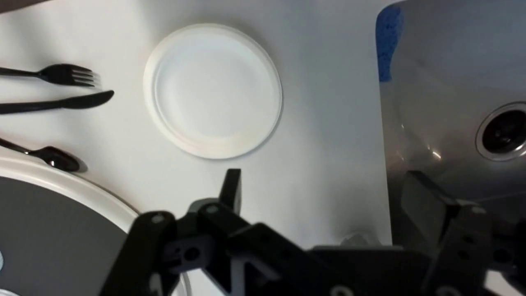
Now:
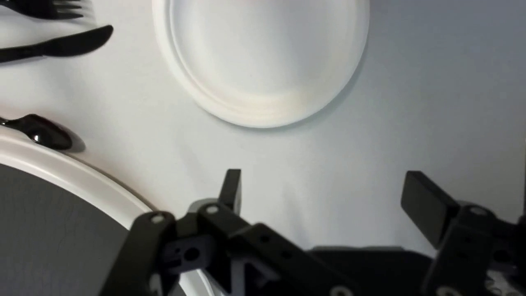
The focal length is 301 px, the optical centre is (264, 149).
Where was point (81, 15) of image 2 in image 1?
[92, 85]
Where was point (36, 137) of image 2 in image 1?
[52, 162]
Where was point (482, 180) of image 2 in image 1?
[363, 193]
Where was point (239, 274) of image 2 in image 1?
on the gripper
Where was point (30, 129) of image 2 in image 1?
[47, 156]
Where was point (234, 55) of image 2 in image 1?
[197, 112]
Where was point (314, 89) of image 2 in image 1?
[251, 135]
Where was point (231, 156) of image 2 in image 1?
[196, 178]
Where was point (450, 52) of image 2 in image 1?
[334, 114]
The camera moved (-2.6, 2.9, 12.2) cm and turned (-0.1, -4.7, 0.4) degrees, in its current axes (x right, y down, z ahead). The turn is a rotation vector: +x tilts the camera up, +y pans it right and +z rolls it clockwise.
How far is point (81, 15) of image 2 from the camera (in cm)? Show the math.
Same point in image 1: (92, 85)
Lens distortion: small
Corrected for the turn = (92, 85) rotated by (0.1, 4.7, -0.4) degrees = (123, 88)
Disparity in y = 88 − 15 = 73 px
Pixels from centre = 88 − 149 = -61 px
Depth = (focal length × move down − pixels from centre × move ahead) / disparity = (301 × 2.9 − (-61) × 12.2) / 73 = (872.9 − (-744.2)) / 73 = 1617.1 / 73 = 22.2 cm
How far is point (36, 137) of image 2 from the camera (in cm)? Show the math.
Same point in image 1: (52, 162)
Lens distortion: small
Corrected for the turn = (52, 162) rotated by (0.1, 4.7, -0.4) degrees = (87, 162)
Disparity in x = 87 − 36 = 51 px
Pixels from centre = 87 − 264 = -177 px
Depth = (focal length × move right − pixels from centre × move ahead) / disparity = (301 × (-2.6) − (-177) × 12.2) / 51 = (-782.6 − (-2159.4)) / 51 = 1376.8 / 51 = 27.0 cm
